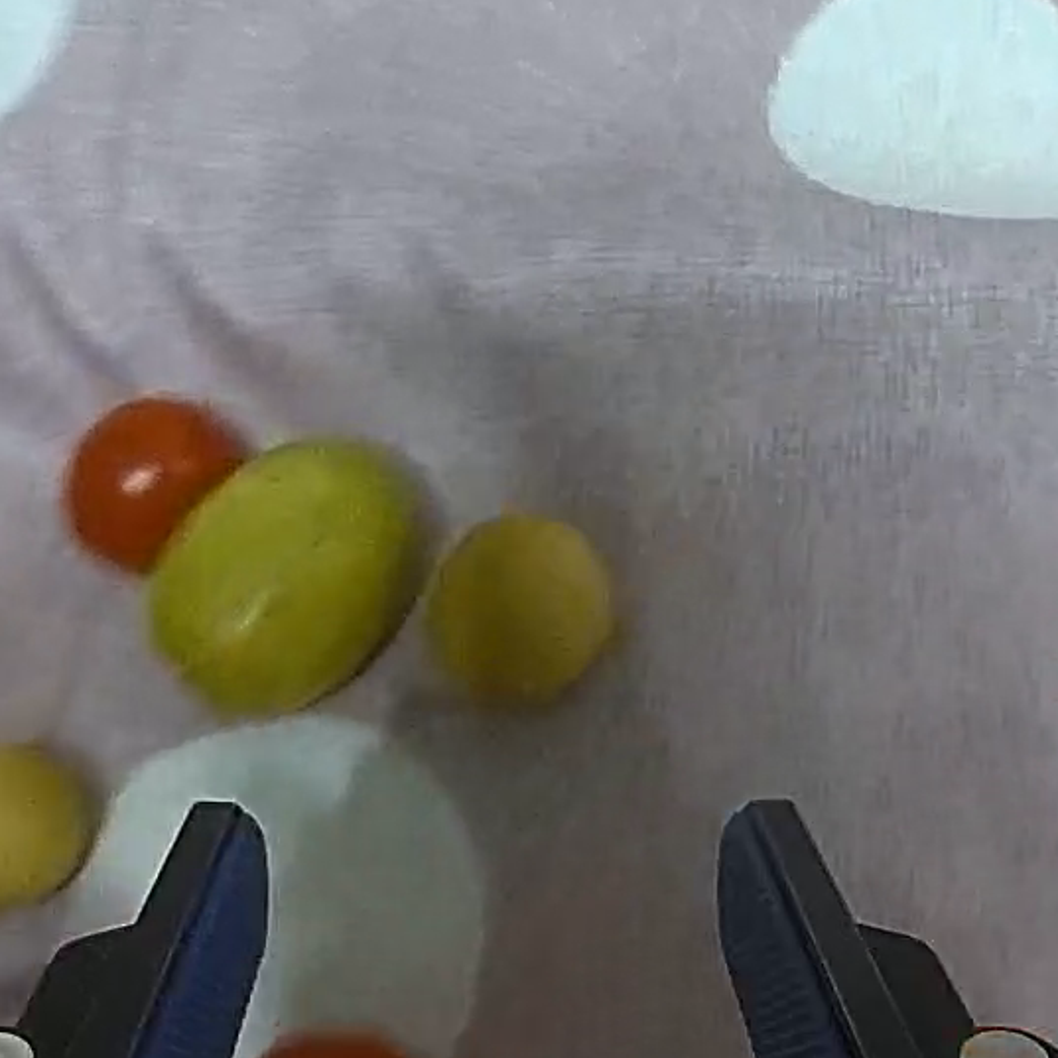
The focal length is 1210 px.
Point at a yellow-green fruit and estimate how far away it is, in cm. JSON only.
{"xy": [286, 576], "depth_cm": 17.3}
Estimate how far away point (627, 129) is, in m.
0.20
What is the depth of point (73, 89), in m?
0.20
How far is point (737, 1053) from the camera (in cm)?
14.3
